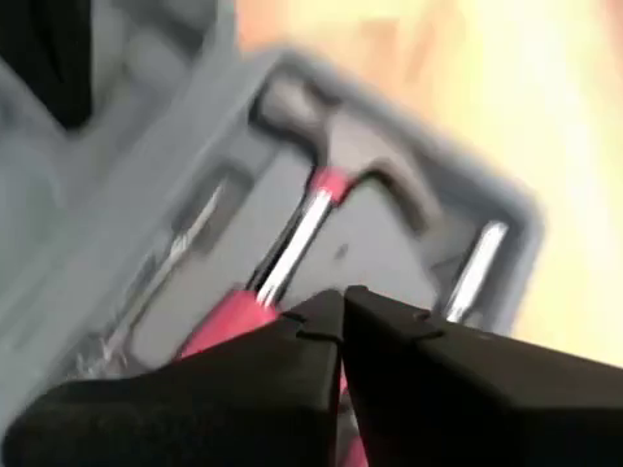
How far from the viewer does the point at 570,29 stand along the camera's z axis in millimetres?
207

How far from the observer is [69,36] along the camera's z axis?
128 millimetres

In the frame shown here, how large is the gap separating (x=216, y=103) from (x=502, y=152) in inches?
4.72

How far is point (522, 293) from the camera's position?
0.16 metres

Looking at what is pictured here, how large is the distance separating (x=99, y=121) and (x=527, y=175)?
0.17 meters

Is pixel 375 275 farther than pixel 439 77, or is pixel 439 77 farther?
pixel 439 77

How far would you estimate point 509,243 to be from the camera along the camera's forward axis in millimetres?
169

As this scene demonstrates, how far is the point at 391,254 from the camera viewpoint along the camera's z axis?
14.7cm

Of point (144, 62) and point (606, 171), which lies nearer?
point (144, 62)

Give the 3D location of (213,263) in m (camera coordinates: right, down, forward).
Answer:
(-0.033, 0.010, 0.139)

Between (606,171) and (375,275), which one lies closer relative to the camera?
(375,275)

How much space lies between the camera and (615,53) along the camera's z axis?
21.0 centimetres

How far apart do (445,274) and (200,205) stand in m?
0.09

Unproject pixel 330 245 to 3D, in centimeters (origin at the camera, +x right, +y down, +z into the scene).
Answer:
(0.6, 0.4, 14.5)

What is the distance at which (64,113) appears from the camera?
5.56 inches

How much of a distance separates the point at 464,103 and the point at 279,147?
0.09 metres

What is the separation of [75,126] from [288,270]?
91mm

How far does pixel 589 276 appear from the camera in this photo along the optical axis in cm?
17.4

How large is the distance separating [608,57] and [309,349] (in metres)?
0.23

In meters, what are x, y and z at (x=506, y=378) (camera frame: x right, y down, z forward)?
(0.023, 0.017, 0.049)

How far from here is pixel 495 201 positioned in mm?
170
